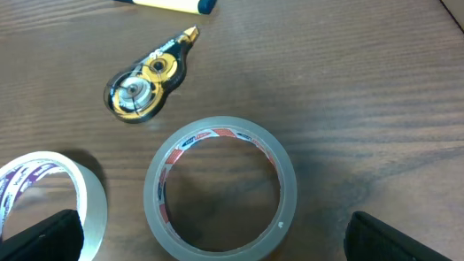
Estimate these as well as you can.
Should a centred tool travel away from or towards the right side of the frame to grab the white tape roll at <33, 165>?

away from

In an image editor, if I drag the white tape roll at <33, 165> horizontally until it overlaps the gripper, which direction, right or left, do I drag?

right

